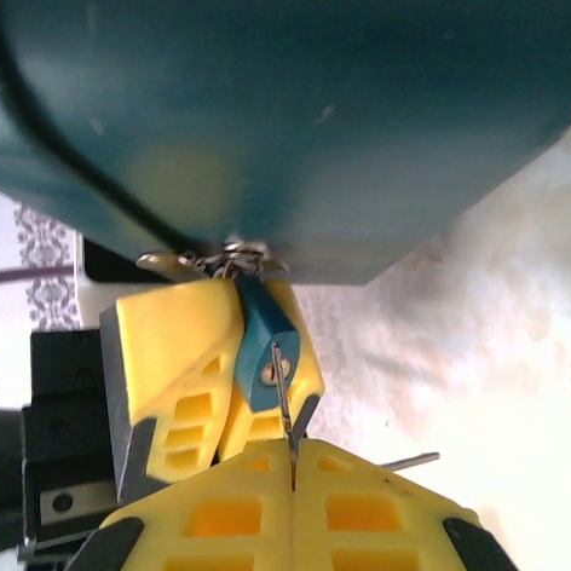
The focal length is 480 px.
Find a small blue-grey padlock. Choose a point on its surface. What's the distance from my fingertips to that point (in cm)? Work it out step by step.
Where the fingertips would meet: at (296, 465), depth: about 9.3 cm
Small blue-grey padlock: at (266, 323), depth: about 10.7 cm
Forward = object depth - fingertip depth = 10.7 - 9.3 = 1.4 cm
Right of the fingertips: about -0.6 cm
Down from the fingertips: about -2.7 cm
Total distance = sqrt(forward^2 + right^2 + down^2) = sqrt(1.4^2 + (-0.6)^2 + (-2.7)^2) = 3.1 cm
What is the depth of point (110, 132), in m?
0.06
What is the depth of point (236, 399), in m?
0.12
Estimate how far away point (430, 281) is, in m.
0.19
